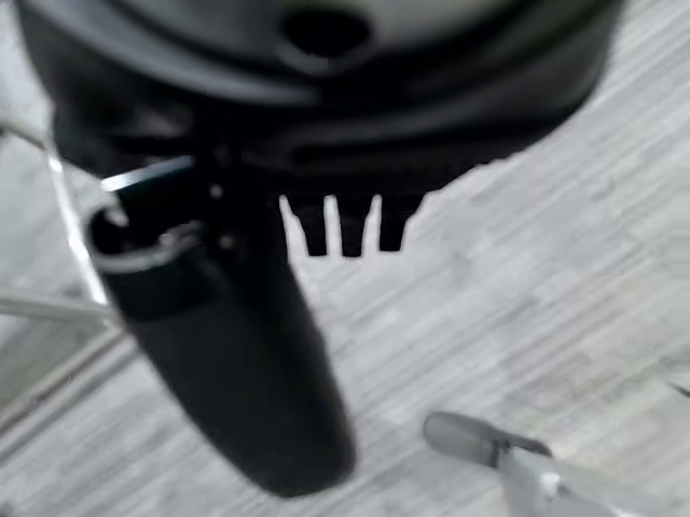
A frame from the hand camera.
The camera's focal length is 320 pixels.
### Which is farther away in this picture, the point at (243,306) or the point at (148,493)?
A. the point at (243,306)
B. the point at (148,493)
B.

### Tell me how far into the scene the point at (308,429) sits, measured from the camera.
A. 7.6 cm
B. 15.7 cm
A.

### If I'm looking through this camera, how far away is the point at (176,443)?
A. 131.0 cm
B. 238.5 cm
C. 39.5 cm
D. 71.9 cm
D.

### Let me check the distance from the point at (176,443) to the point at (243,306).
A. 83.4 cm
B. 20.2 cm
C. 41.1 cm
A.

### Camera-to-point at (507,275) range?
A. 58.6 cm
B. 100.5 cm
A.

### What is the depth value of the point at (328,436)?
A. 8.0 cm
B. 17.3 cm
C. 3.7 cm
A.

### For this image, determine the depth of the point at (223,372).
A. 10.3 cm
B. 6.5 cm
B.

